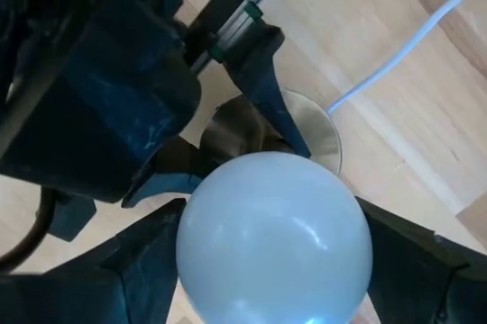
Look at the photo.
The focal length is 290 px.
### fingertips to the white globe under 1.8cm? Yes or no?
no

